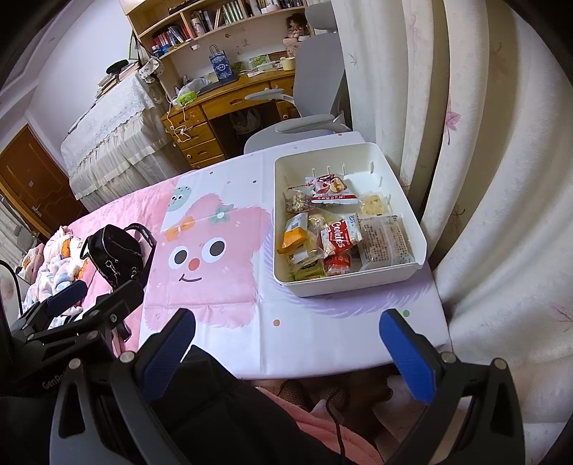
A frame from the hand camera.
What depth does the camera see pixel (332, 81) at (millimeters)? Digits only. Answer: 687
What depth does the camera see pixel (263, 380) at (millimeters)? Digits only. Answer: 332
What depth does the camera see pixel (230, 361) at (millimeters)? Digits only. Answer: 358
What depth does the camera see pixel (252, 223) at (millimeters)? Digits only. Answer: 516
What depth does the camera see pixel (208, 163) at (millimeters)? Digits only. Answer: 1614
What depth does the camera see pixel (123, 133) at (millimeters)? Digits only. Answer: 1200
